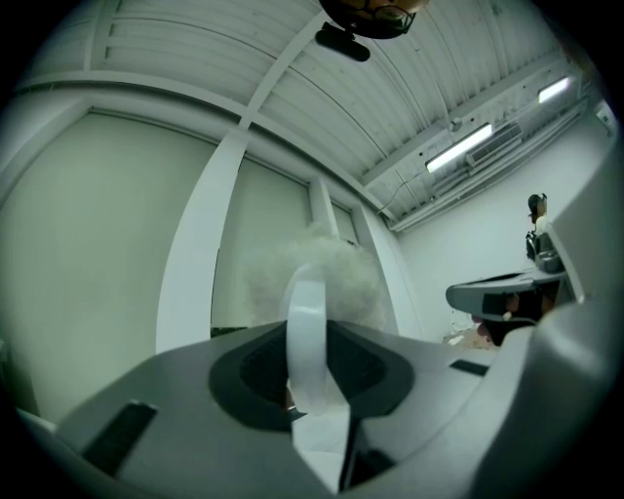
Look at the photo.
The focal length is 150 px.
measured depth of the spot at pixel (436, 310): 1.93 meters
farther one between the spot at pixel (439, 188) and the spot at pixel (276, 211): The spot at pixel (439, 188)
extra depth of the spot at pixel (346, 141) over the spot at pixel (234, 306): 0.83 meters
